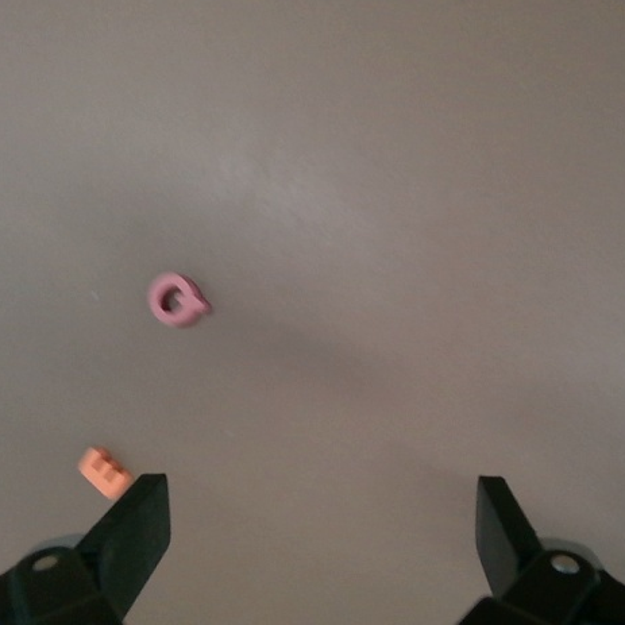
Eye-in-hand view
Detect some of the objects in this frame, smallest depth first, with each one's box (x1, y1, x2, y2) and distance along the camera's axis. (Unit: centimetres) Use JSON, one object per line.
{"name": "pink ring", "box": [148, 273, 212, 328], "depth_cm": 34.8}
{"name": "orange toy brick", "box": [78, 447, 134, 499], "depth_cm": 35.5}

